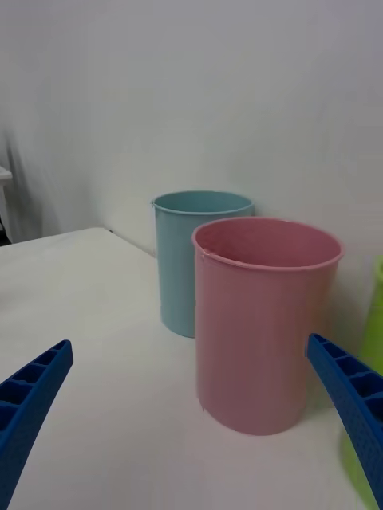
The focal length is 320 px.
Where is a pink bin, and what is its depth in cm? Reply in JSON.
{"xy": [262, 323], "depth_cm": 30.3}
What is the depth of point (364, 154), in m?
0.39
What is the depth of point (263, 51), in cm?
45.5
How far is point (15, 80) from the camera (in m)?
1.47
